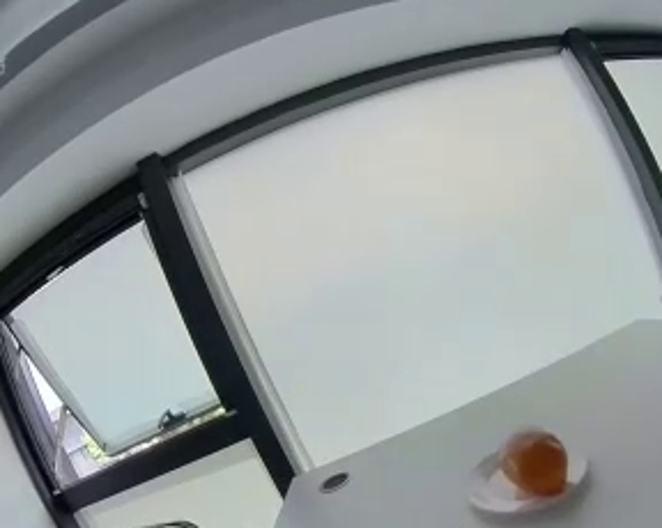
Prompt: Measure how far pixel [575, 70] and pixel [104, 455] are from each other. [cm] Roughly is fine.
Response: 230

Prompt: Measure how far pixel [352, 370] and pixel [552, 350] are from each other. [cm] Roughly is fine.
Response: 67

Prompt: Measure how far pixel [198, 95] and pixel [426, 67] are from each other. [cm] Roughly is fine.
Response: 70

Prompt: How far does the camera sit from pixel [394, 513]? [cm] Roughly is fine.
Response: 37

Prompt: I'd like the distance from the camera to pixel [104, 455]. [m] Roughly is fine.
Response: 1.03

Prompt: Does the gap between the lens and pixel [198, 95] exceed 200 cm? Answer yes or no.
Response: No.

